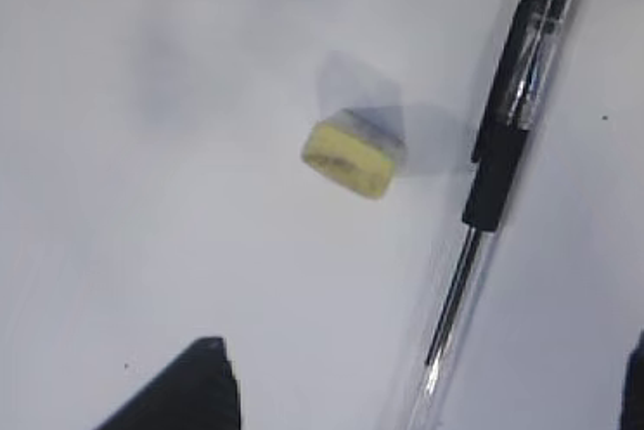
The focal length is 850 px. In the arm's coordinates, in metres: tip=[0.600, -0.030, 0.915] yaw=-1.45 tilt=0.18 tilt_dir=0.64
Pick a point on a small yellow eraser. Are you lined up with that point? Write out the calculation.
Small yellow eraser: at (350, 151)
Going straight down, the gripper lands at: (454, 155)
Offset right in the picture ≈ -0.025 m
Offset up in the picture ≈ 0.008 m
Picture right, in the arm's axes = (cos(yaw), sin(yaw)) = (cos(-1.45), sin(-1.45)) = (0.121, -0.993)
Picture up, in the arm's axes = (-sin(yaw), cos(yaw)) = (0.993, 0.121)
Move = offset right * picture right + offset up * picture up = -0.025 * (0.121, -0.993) + 0.008 * (0.993, 0.121) = (0.005, 0.026) m
New position = tip + move = (0.600, -0.030) + (0.005, 0.026) = (0.605, -0.004) m
Length of the move = sqrt(0.005^2 + 0.026^2) = 0.026 m
Lined up (within 0.02 m)? 0.026 >= 0.02, so no
